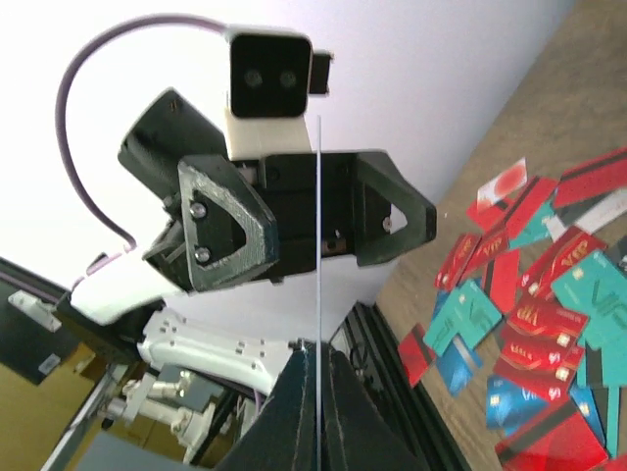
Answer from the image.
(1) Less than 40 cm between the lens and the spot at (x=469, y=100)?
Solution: no
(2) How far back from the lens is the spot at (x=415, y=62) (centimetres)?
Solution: 71.2 cm
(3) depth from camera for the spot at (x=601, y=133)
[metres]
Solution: 0.429 m
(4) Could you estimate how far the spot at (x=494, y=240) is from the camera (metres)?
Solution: 0.503 m
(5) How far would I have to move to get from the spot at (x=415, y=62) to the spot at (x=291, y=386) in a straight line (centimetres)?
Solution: 75.6 cm
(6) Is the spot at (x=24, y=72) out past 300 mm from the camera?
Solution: yes
